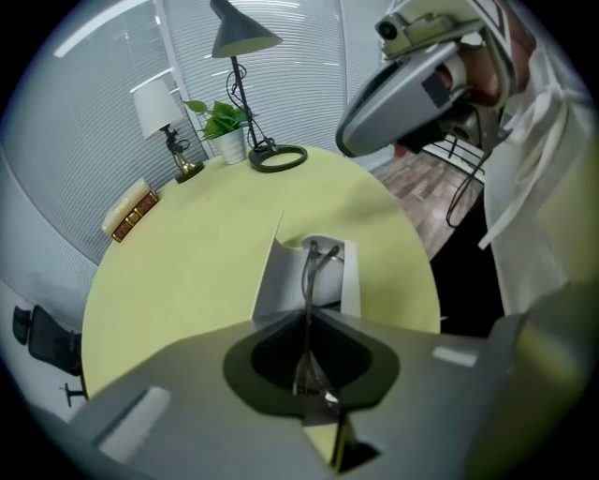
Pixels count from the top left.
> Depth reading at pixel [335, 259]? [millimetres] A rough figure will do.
It's about 154 millimetres away.
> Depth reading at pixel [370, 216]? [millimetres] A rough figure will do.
It's about 191 millimetres away.
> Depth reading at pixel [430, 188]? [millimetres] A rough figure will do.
It's about 1329 millimetres away.
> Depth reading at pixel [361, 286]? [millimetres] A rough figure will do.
It's about 135 millimetres away.
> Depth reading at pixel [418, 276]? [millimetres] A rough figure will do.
It's about 130 millimetres away.
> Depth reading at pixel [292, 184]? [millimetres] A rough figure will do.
It's about 265 millimetres away.
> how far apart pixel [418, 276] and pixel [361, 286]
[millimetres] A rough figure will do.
I'd say 71 millimetres.
